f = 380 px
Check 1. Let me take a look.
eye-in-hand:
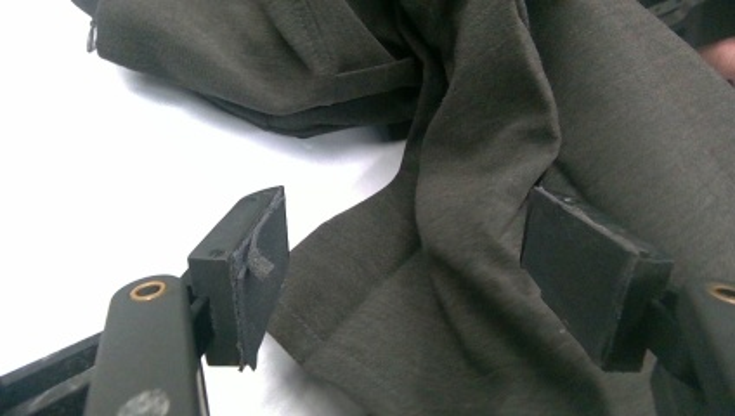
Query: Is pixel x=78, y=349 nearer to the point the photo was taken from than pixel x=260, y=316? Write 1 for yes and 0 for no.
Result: 1
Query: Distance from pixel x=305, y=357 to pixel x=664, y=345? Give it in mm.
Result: 116 millimeters.
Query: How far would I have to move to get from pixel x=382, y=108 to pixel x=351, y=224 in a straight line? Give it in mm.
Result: 84 millimeters.
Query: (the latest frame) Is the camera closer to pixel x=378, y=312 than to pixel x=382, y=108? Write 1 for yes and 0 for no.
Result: 1
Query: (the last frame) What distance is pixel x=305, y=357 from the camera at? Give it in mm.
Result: 147 millimeters.
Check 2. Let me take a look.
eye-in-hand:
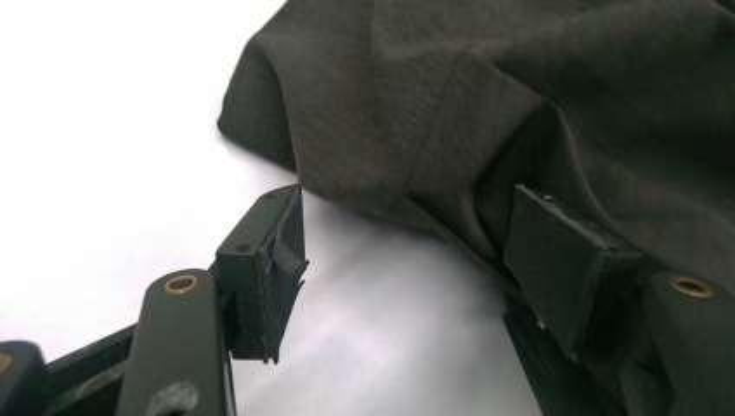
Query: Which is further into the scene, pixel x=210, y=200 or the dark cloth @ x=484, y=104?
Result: Pixel x=210, y=200.
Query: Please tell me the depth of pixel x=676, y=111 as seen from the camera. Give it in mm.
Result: 106 millimeters.
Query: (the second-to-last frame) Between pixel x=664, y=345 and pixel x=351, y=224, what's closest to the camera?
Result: Pixel x=664, y=345.
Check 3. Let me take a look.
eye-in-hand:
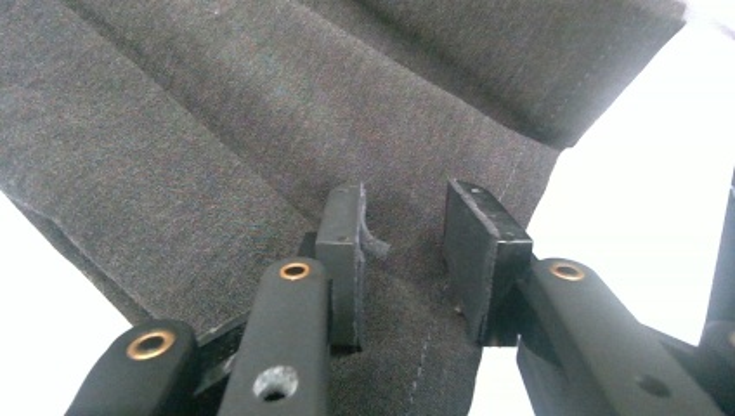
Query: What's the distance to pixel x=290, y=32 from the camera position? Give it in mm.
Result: 114 millimeters.
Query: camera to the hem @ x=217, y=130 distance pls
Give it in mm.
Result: 108 millimeters.
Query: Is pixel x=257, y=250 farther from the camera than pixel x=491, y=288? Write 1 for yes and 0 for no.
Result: 1
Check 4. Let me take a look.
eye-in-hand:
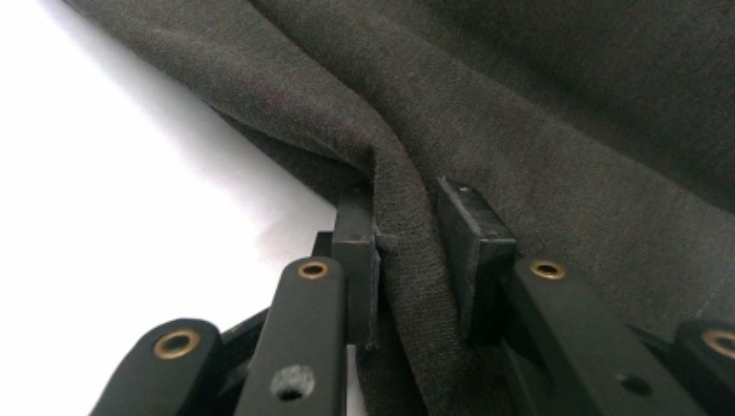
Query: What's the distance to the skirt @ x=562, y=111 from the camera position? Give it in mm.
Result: 110 millimeters.
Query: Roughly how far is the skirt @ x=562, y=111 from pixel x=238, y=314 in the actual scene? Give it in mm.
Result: 108 millimeters.
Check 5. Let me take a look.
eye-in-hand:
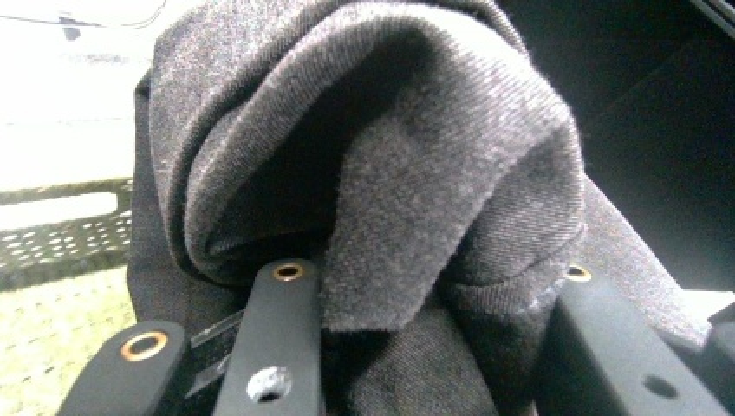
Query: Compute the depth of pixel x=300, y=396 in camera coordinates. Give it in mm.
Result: 50 millimeters.
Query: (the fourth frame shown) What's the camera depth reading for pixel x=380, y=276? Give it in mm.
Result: 88 millimeters.
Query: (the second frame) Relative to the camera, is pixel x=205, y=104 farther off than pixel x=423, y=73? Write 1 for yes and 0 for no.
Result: 1
